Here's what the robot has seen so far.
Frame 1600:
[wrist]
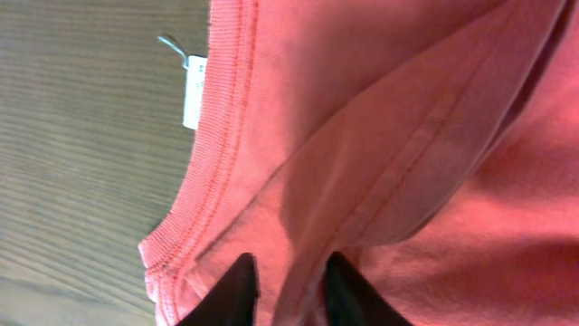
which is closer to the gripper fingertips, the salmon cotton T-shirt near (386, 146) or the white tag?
the salmon cotton T-shirt
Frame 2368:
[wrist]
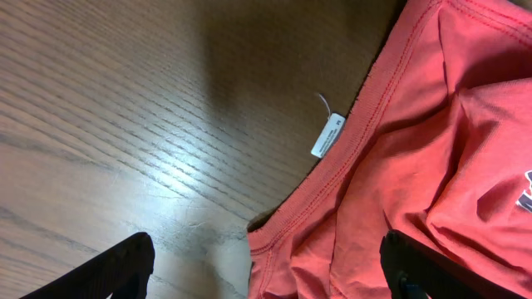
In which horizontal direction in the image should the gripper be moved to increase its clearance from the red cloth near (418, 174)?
left
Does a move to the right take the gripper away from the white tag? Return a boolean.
false
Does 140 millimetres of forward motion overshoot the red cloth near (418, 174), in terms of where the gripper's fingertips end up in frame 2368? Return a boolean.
true
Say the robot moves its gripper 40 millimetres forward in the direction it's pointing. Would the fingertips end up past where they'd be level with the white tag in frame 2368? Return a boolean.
false
